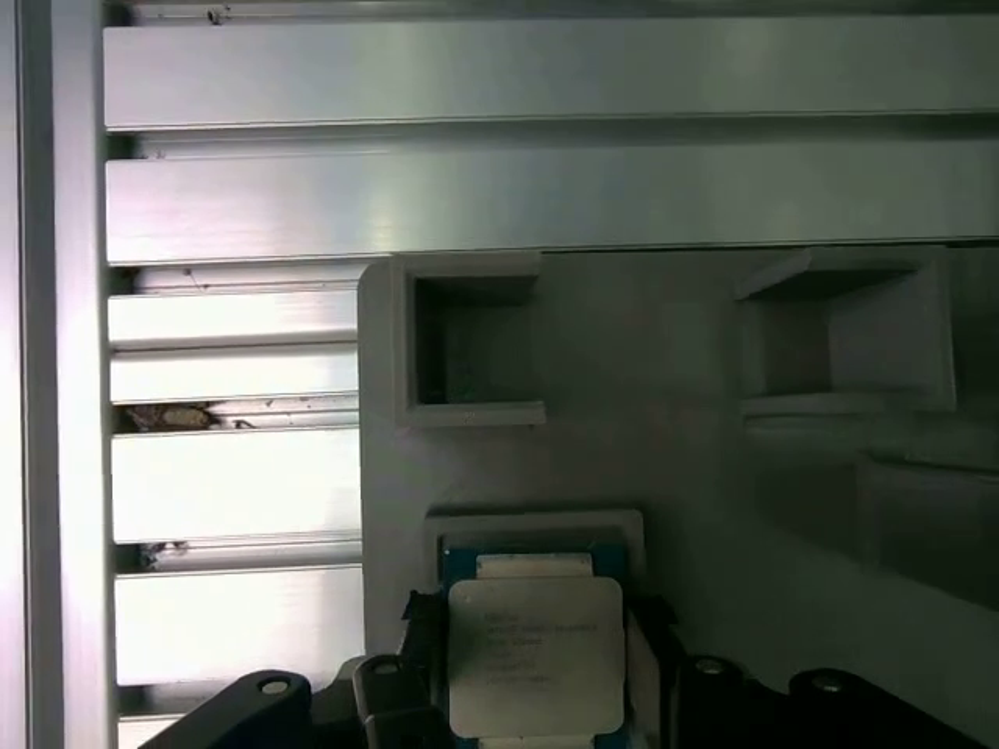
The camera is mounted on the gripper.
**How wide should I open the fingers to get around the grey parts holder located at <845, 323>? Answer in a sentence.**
The grey parts holder located at <845, 323> is approximately 2.0 in in width.

